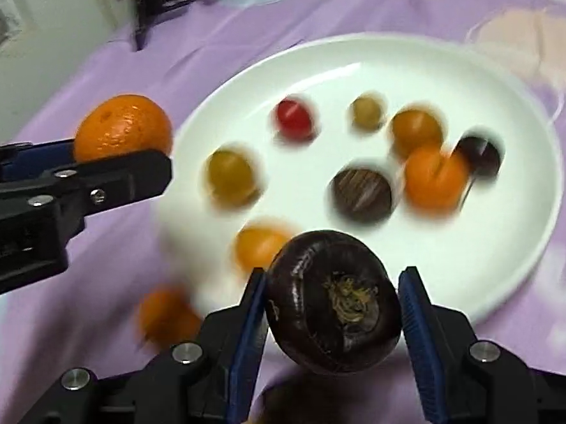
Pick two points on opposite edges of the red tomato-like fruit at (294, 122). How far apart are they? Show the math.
Physical span ~ 3.1 cm
Endpoints: (294, 98), (294, 141)
Apparent span = 141 - 98 = 43 px
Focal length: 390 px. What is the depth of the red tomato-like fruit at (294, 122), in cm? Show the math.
Distance from the camera = focal length * physical span / apparent span = 390 * 3.1 / 43 = 28.1 cm
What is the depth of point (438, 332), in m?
0.087
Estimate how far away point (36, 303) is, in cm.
22.0
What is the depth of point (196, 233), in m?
0.232
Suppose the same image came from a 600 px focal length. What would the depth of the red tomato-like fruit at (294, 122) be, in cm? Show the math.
Distance from the camera = focal length * physical span / apparent span = 600 * 3.1 / 43 = 43.3 cm
